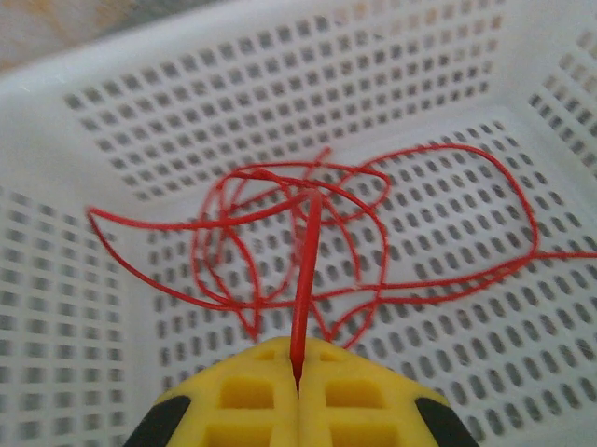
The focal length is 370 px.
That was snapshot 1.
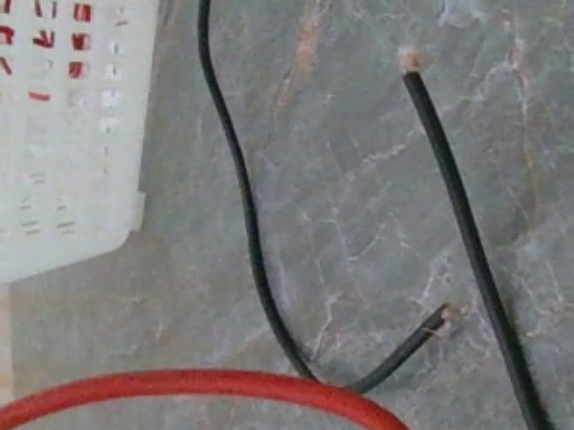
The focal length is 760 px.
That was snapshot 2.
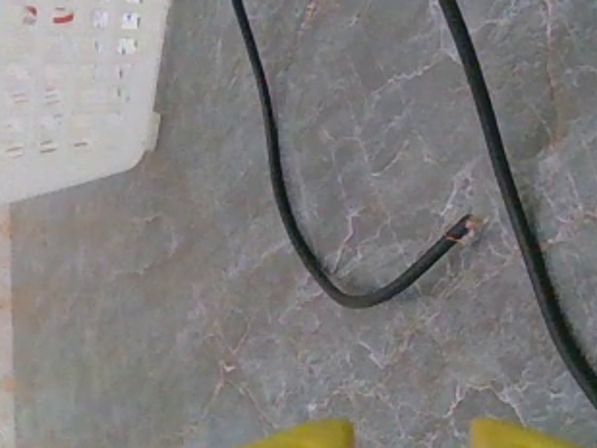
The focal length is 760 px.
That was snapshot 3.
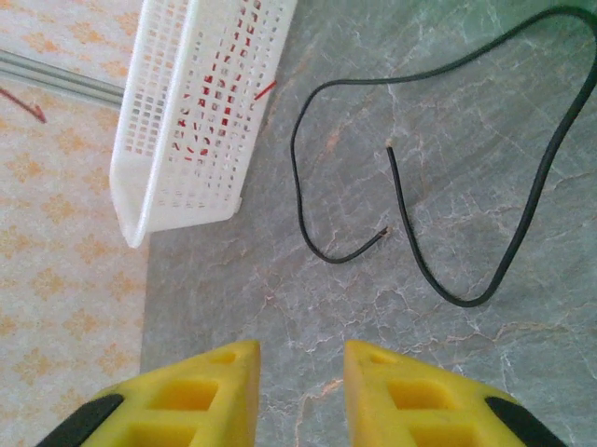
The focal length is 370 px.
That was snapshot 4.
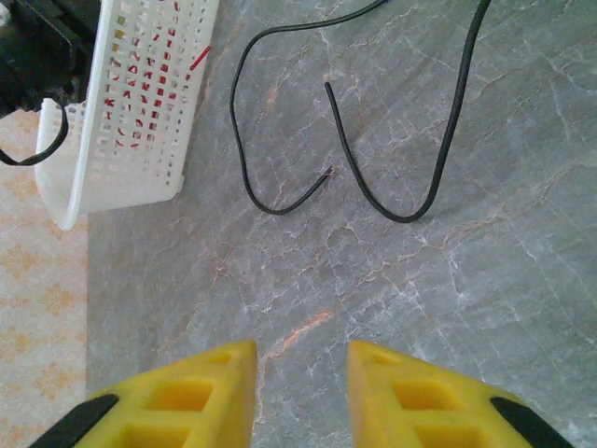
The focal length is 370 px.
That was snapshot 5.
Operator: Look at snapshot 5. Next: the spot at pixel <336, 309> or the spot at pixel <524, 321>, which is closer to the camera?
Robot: the spot at pixel <524, 321>
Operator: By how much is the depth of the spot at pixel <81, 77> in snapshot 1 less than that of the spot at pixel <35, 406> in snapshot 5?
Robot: 17.0 inches
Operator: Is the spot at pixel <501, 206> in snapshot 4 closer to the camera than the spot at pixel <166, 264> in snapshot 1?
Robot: yes
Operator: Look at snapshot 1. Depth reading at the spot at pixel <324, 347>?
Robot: 3.3 inches
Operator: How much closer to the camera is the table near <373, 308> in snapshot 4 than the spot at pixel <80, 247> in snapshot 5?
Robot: 19.2 inches
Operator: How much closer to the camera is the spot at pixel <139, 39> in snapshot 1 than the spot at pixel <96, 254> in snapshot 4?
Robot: 21.2 inches
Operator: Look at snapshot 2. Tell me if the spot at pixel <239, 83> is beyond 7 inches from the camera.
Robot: yes
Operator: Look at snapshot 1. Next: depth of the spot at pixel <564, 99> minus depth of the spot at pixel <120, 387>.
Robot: 1.2 inches
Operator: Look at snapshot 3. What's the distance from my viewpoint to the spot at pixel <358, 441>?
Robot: 8.3 inches
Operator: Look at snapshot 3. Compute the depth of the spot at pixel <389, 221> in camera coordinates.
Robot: 7.6 inches
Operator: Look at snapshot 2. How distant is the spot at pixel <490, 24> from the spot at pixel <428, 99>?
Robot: 0.8 inches
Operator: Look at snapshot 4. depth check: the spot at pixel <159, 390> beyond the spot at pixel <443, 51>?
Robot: no
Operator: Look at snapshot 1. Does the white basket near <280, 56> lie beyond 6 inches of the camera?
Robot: yes
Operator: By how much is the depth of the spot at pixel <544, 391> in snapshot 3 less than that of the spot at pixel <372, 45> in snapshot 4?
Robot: 4.4 inches
